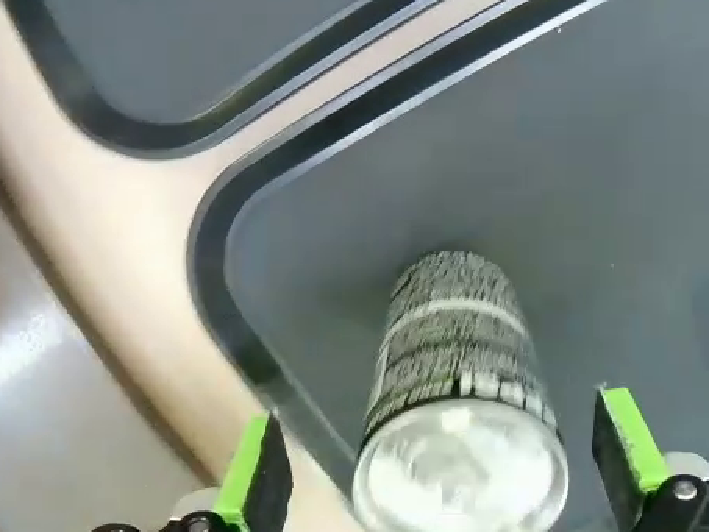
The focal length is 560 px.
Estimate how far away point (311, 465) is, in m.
0.275
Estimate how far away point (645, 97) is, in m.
0.200
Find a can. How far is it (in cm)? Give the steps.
Location: (463, 465)
Edge pixels: (364, 434), (540, 385)
Size in pixels = sqrt((540 - 364)^2 + (434 - 385)^2) = 183 px
Physical size ≈ 4.5 cm
Distance = focal length * physical size / size in pixels = 560 * 4.5 / 183 = 13.8 cm
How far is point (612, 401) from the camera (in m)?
0.127
